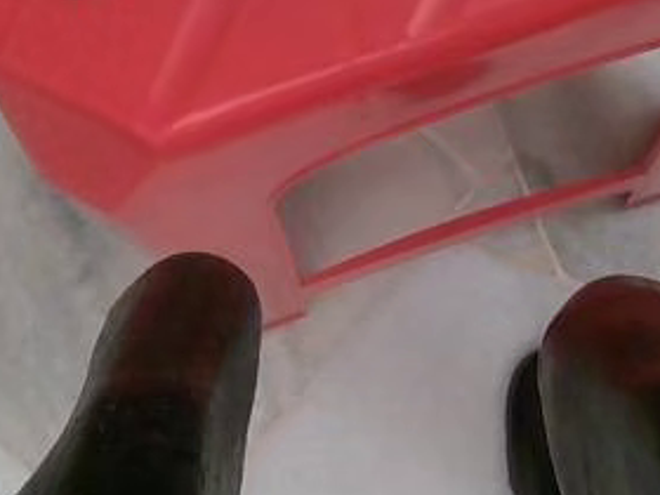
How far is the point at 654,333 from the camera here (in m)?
0.09

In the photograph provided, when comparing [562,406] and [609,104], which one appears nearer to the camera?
[562,406]

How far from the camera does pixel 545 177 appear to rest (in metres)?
0.64

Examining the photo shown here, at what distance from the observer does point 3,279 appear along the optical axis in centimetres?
67.3

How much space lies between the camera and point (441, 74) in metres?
0.23

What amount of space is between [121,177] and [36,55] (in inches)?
1.38

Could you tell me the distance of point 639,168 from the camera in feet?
1.65

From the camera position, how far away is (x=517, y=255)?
2.098ft

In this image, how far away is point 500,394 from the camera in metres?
0.64

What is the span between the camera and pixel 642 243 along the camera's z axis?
63.5cm

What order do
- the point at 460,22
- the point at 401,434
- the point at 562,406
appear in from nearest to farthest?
the point at 562,406
the point at 460,22
the point at 401,434

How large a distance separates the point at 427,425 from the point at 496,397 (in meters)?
0.05

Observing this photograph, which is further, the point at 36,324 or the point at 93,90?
the point at 36,324

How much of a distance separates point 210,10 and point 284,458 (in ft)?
1.53

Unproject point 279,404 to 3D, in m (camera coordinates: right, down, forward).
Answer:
(-0.036, 0.107, 0.648)

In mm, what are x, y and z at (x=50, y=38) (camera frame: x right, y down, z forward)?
(-67, -50, 228)

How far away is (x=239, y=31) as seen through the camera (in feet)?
0.73

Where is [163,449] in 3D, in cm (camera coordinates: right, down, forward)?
(-1.2, 1.4, 6.7)

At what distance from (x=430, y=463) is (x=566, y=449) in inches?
21.51

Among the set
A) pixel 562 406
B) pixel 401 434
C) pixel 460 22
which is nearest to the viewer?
pixel 562 406

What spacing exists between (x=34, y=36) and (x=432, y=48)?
3.73 inches

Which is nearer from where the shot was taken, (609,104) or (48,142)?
(48,142)

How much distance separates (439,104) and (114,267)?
46.1cm
